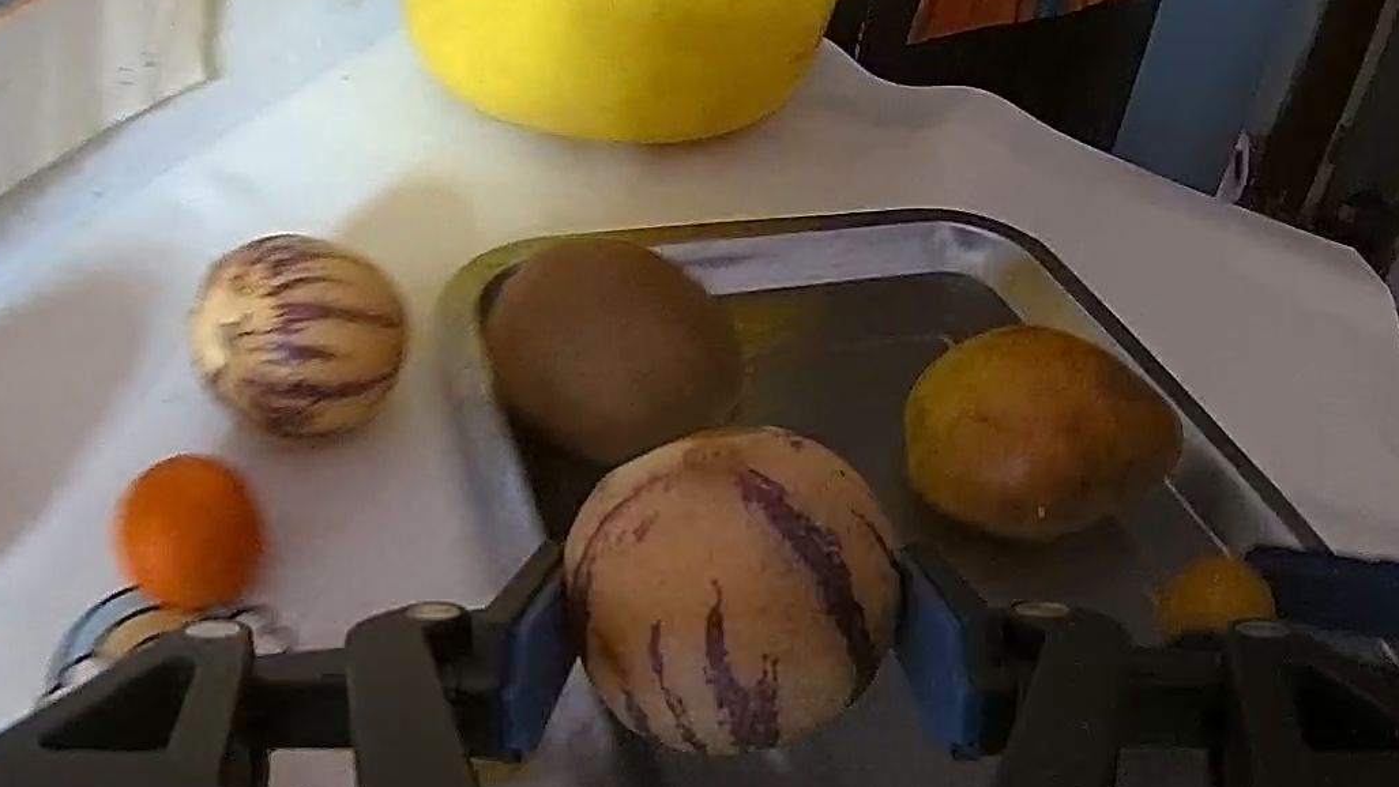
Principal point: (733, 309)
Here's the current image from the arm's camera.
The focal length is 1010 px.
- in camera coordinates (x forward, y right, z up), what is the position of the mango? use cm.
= [21.7, 6.8, -2.8]
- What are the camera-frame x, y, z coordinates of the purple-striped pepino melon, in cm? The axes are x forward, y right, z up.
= [12.0, 0.0, -3.3]
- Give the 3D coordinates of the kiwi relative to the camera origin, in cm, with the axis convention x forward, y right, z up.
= [22.5, -2.7, -0.5]
